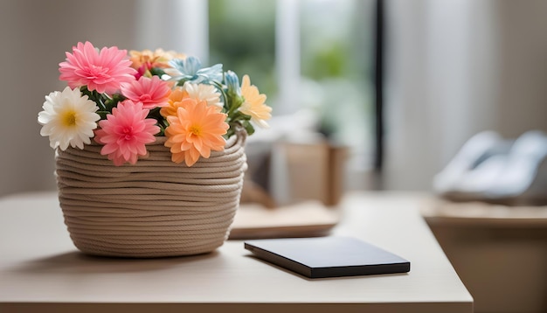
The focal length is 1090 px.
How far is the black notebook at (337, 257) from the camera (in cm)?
113.6
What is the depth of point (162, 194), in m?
1.16
